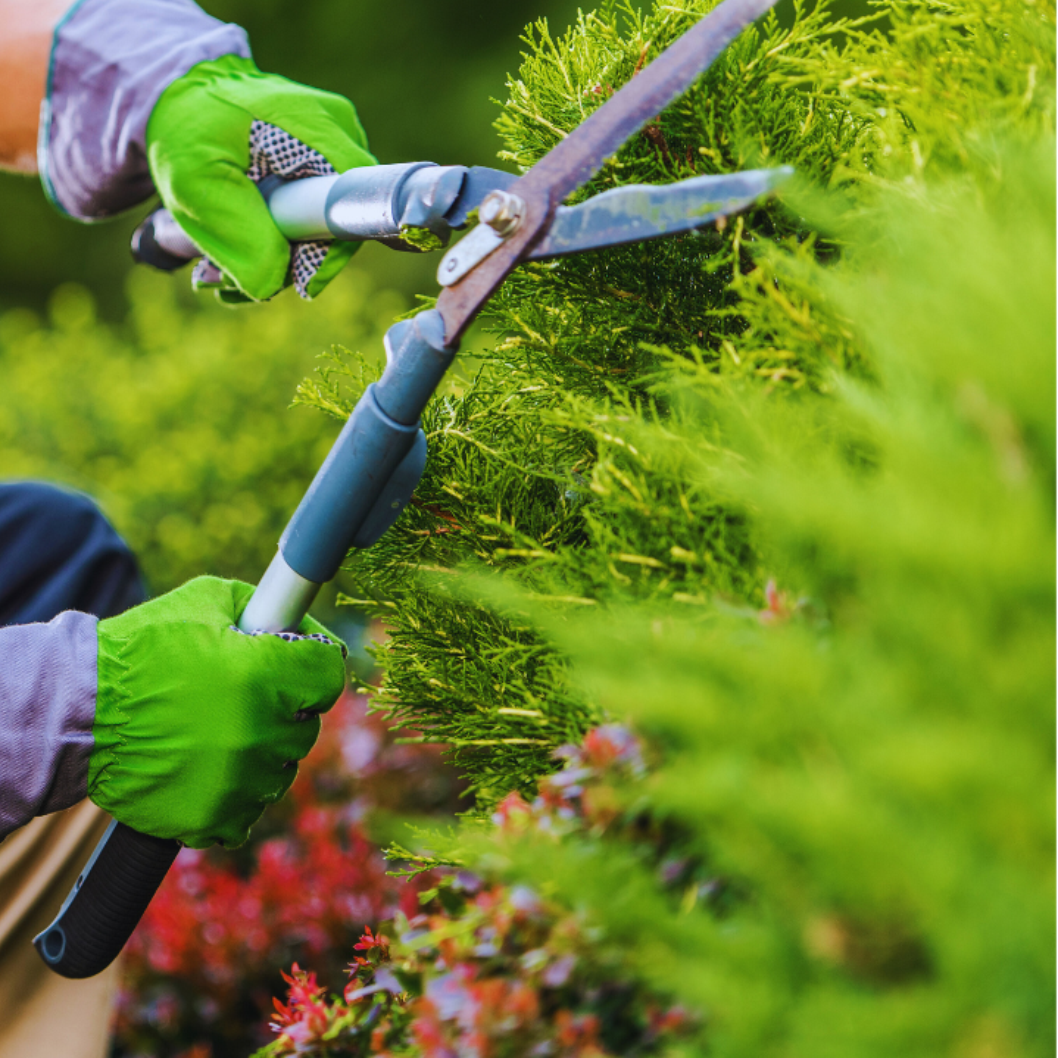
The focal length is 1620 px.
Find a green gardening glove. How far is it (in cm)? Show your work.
Position in the image: (203, 711)
Endpoints: (128, 821), (305, 623)
Span in pixels = √((305 - 128)² + (821 - 623)²) = 266 px
Real span ≈ 11.6 cm
Depth = focal length × real span / span in pixels = 1620 × 11.6 / 266 = 70.6 cm
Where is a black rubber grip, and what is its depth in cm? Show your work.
Position in the image: (106, 901)
Endpoints: (56, 973), (152, 836)
Span in pixels = √((152 - 56)² + (973 - 836)²) = 167 px
Real span ≈ 7.6 cm
Depth = focal length × real span / span in pixels = 1620 × 7.6 / 167 = 73.7 cm
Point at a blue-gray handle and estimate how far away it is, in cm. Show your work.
Position in the image: (277, 604)
Endpoints: (65, 974), (442, 321)
Span in pixels = √((442 - 65)² + (974 - 321)²) = 754 px
Real span ≈ 32.1 cm
Depth = focal length × real span / span in pixels = 1620 × 32.1 / 754 = 69.0 cm
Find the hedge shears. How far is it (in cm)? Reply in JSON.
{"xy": [425, 359], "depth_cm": 64.7}
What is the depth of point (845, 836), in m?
0.449
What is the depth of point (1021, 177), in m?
0.528
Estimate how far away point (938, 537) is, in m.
0.457
